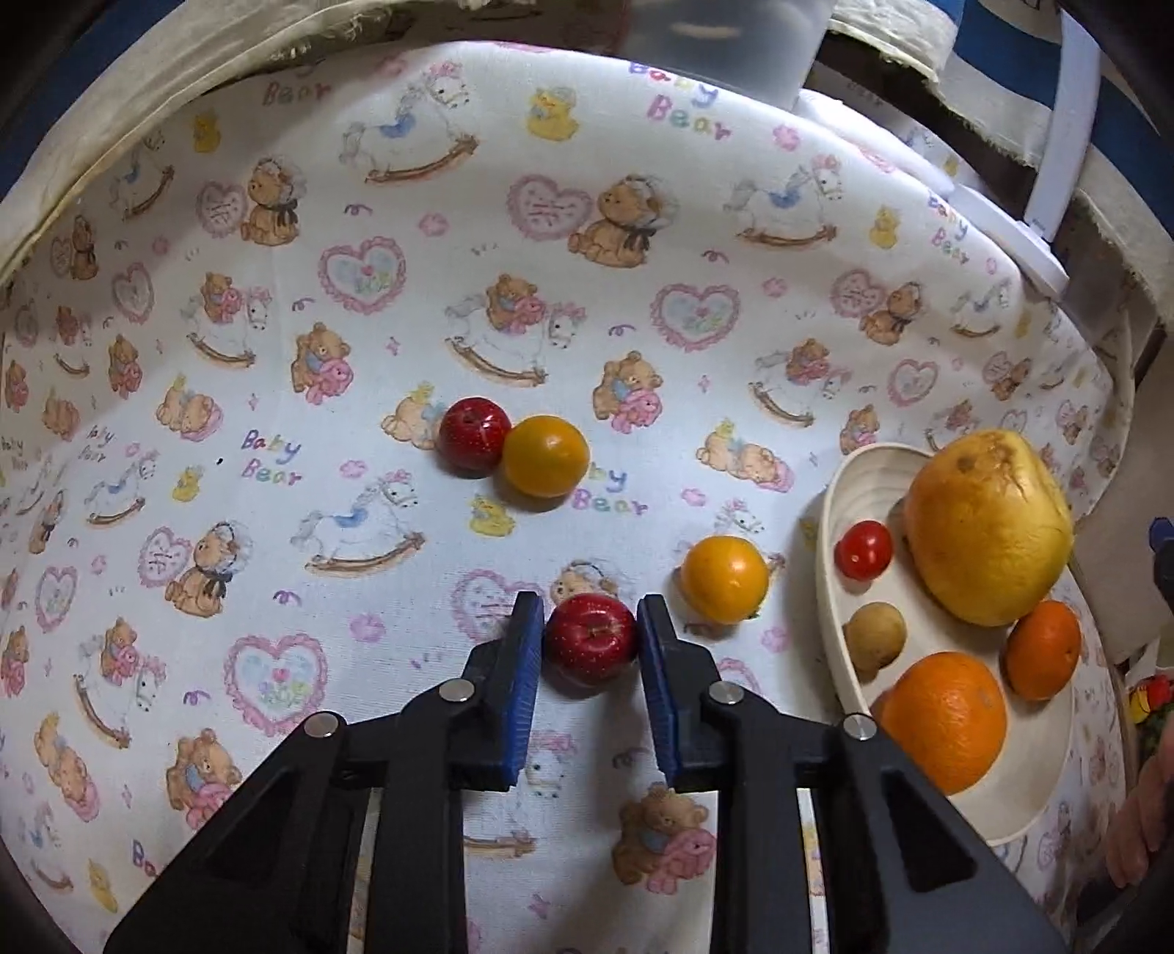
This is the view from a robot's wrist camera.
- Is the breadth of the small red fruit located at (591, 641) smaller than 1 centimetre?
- No
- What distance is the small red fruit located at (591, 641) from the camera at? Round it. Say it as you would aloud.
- Eleven centimetres
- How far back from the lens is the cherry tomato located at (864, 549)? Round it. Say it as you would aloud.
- Fifteen centimetres
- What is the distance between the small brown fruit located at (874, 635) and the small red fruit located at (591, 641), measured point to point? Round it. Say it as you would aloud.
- Ten centimetres
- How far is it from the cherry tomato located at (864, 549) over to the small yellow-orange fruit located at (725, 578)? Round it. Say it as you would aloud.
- Seven centimetres
